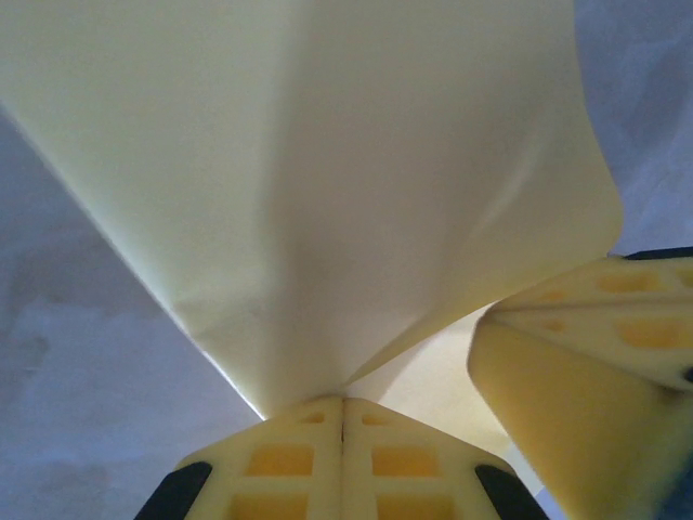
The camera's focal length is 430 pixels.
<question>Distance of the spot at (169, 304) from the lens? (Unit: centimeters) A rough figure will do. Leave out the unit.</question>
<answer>7</answer>
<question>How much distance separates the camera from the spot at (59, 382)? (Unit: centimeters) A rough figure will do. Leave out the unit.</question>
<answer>7</answer>
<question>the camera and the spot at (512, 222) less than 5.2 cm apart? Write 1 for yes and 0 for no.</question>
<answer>0</answer>
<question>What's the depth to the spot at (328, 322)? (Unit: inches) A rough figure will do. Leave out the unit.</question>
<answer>3</answer>
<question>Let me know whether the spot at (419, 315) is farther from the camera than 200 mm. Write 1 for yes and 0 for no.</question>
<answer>0</answer>
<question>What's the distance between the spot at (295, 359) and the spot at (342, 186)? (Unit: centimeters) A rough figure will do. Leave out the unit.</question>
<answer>3</answer>
